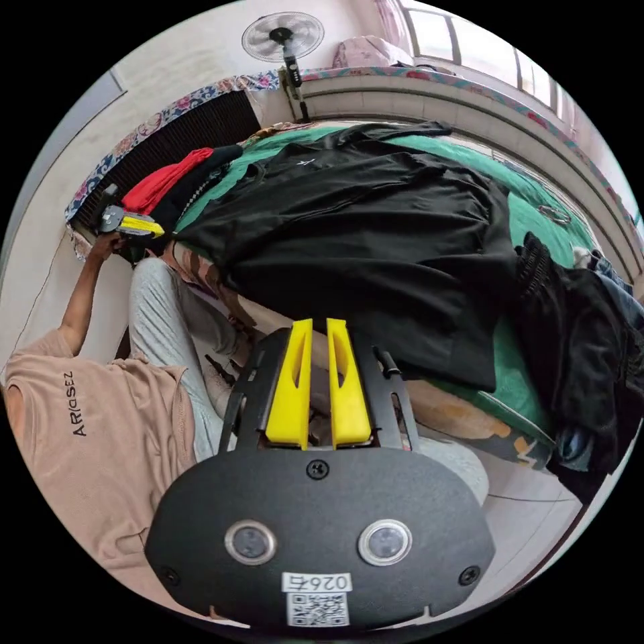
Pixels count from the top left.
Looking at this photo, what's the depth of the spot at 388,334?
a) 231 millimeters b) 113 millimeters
a
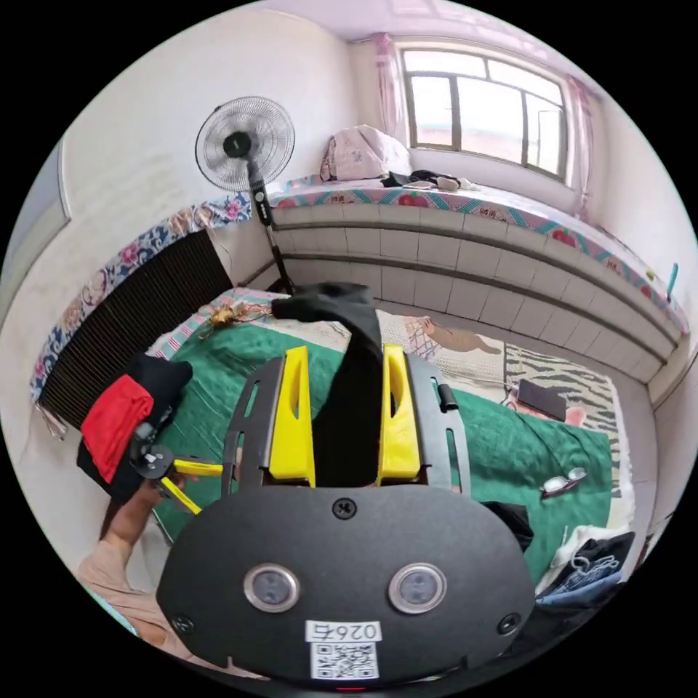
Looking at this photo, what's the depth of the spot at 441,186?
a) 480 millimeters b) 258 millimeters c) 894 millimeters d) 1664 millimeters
c
